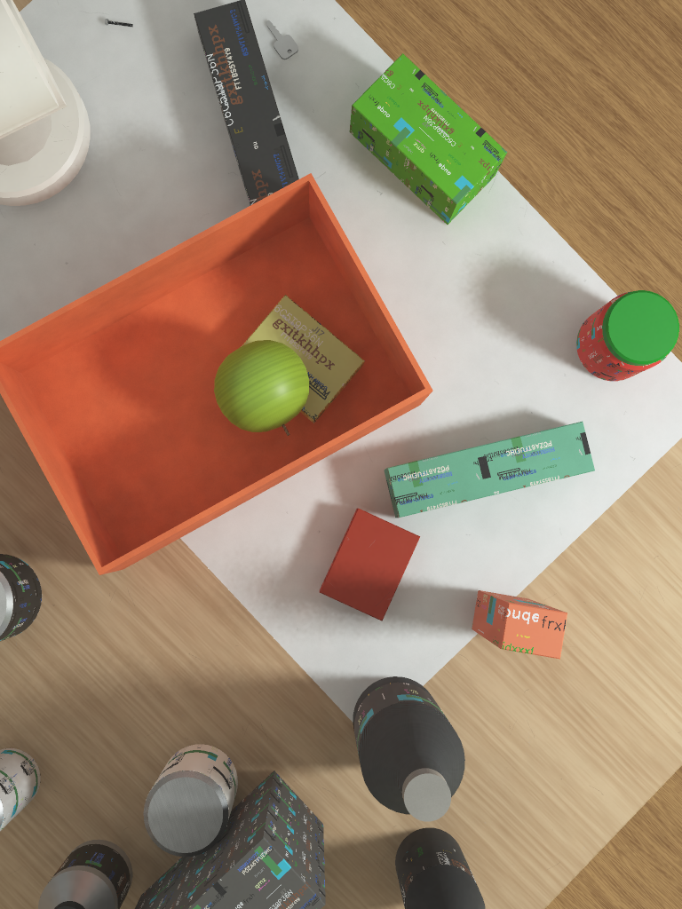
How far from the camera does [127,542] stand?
3.504ft

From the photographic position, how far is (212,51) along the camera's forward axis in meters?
1.05

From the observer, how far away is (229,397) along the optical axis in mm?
985

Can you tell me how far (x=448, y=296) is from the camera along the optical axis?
3.574 feet

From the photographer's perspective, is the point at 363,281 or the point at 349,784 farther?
the point at 349,784

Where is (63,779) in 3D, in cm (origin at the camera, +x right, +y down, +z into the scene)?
(-24.2, 28.4, 105.9)

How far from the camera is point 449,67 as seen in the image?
2000 millimetres

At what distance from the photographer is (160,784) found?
0.94 m

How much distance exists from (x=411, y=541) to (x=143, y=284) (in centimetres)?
31.4

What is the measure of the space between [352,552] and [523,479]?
15.8cm

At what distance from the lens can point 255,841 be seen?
0.85 metres

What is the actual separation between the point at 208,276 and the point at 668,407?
16.84 inches

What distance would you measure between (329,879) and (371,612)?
0.24 meters

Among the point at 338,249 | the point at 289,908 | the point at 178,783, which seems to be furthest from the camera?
the point at 338,249

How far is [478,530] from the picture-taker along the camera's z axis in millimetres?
1078

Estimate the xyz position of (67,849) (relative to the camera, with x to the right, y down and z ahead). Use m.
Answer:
(-0.238, 0.343, 1.055)

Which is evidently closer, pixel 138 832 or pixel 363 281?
pixel 363 281

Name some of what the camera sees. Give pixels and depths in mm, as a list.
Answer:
- bottle (408, 748): 838 mm
- box (425, 138): 1023 mm
